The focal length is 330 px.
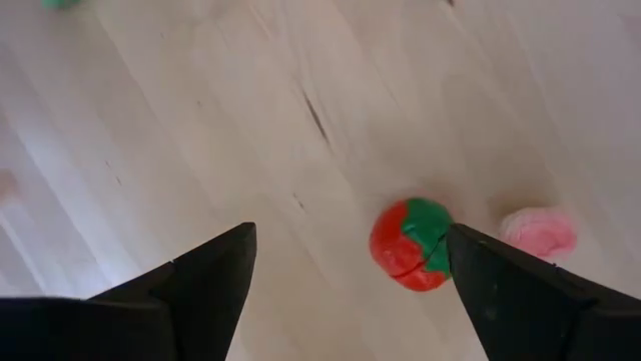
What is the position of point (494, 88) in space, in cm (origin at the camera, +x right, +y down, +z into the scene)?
(7.7, -4.3, 14.5)

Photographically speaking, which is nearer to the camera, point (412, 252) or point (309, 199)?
point (412, 252)

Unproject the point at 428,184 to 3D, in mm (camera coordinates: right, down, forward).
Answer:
(53, 0, 163)

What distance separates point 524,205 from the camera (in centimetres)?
15.0

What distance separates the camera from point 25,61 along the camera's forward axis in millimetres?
254

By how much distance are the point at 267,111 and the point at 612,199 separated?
171 mm

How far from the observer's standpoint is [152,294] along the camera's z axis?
60 millimetres

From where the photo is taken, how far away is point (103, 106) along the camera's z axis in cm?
23.4

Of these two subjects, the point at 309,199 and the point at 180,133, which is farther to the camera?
the point at 180,133

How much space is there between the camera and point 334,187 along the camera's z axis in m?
0.18

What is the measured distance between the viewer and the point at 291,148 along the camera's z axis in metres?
0.19

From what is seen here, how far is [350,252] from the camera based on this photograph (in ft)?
0.61

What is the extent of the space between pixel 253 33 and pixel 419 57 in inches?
3.67

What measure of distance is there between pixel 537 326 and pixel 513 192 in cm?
9.7

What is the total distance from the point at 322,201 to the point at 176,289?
127 mm

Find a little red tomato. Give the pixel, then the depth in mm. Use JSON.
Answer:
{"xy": [410, 246], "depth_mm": 144}

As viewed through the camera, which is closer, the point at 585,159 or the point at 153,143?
the point at 585,159

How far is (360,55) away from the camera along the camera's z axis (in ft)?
0.54
